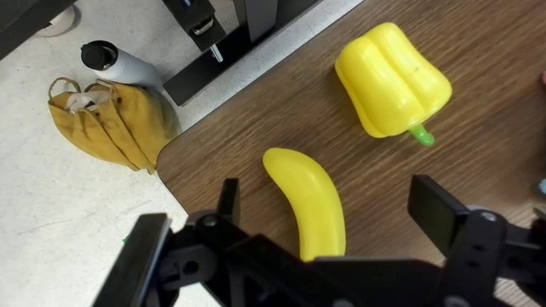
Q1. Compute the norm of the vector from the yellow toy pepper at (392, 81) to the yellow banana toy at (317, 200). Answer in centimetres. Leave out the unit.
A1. 7.9

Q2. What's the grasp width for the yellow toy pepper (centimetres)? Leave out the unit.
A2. 5.8

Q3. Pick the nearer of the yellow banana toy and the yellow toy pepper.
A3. yellow toy pepper

